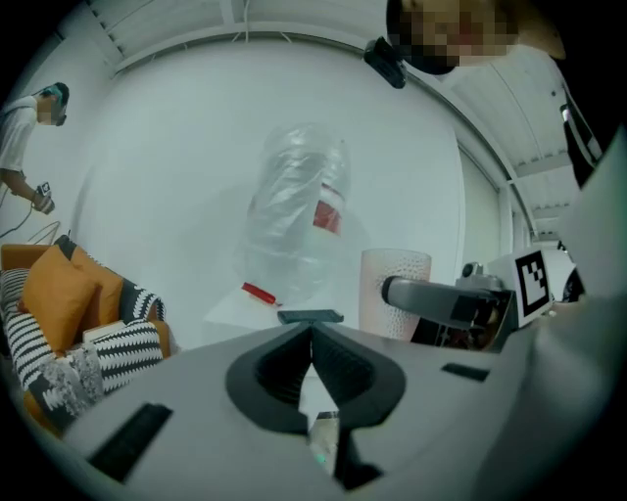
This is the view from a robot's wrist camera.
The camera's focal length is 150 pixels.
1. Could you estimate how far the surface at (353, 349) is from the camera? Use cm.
about 6 cm
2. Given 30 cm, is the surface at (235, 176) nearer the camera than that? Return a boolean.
false
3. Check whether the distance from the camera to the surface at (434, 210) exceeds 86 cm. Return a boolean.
false
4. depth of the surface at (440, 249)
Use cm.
about 60 cm
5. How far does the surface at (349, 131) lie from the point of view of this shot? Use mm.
about 509 mm
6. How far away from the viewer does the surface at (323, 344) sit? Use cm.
about 9 cm
